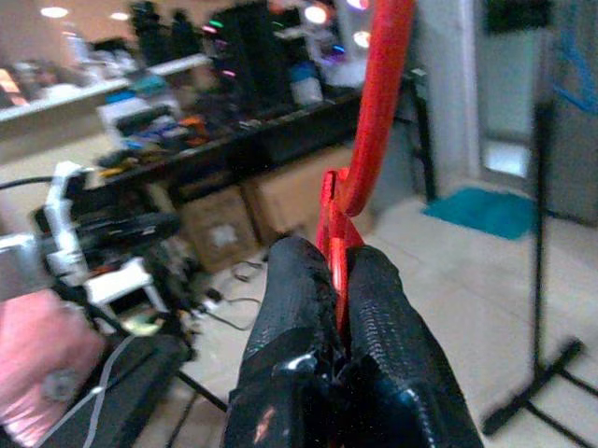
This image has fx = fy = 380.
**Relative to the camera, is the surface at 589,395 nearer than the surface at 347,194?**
nope

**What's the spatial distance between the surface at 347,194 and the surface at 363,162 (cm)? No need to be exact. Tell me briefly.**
It comes to 1 centimeter.

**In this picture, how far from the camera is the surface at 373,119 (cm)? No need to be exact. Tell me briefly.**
Approximately 6 centimeters.

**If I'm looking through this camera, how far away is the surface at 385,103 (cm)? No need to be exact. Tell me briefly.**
I'd say 6 centimeters.

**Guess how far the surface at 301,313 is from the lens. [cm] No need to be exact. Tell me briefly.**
Close to 6 centimeters.

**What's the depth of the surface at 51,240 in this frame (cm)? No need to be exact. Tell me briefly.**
It's about 36 centimeters away.

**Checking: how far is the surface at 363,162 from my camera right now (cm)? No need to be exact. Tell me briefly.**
Maybe 7 centimeters.

